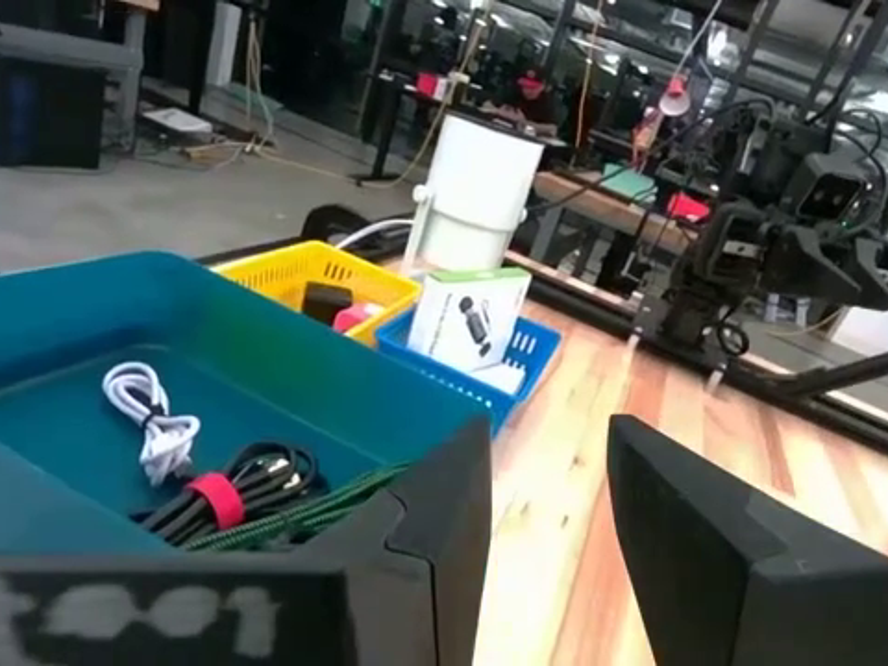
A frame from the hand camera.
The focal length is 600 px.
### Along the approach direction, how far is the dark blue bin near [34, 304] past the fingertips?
8.6in more.

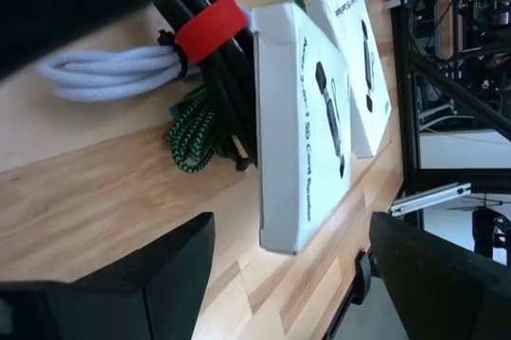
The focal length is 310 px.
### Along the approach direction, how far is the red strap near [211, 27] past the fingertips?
1.4in more.

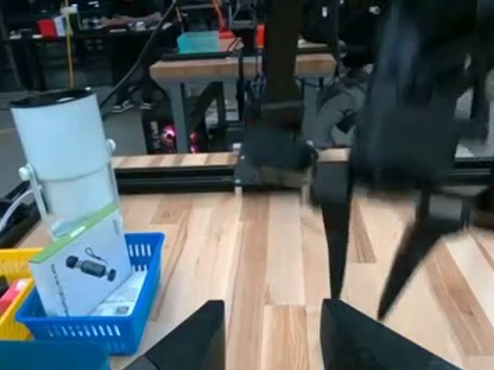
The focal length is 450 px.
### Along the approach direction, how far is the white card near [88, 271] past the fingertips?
12.8in more.

